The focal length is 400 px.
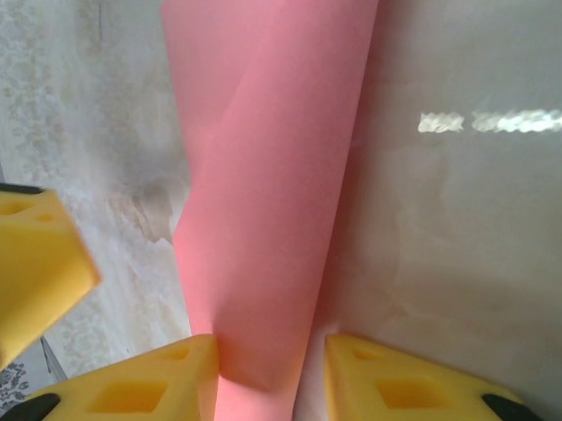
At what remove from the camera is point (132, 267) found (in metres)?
0.196

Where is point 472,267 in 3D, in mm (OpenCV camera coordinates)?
(32, 9, 66)

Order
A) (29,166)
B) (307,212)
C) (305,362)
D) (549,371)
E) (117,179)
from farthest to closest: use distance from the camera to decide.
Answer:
(29,166) → (117,179) → (305,362) → (307,212) → (549,371)

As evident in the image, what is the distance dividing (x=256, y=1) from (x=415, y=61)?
0.136ft

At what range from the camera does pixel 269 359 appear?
0.334 ft

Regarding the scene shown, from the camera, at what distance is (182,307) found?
0.161 m

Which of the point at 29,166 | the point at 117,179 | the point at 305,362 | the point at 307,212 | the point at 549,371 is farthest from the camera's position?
the point at 29,166

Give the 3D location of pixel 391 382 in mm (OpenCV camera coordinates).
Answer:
(20, 30, 71)

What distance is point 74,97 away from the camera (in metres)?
0.206

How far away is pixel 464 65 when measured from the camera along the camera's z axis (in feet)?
0.196

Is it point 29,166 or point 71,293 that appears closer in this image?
point 71,293

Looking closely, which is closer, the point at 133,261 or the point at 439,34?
the point at 439,34

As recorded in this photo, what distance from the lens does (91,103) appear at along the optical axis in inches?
7.40

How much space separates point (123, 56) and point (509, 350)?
0.501ft

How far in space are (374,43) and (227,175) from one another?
1.64 inches

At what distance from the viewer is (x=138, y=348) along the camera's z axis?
22.2 cm

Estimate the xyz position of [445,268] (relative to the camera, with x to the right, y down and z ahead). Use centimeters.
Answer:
(2.9, 1.0, 7.0)

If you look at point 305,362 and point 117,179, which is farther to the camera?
point 117,179

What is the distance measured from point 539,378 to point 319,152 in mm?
52

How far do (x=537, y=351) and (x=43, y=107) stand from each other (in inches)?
11.80

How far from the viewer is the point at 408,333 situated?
79mm

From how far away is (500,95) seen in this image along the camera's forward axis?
5.7 centimetres

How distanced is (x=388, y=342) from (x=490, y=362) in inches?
0.80
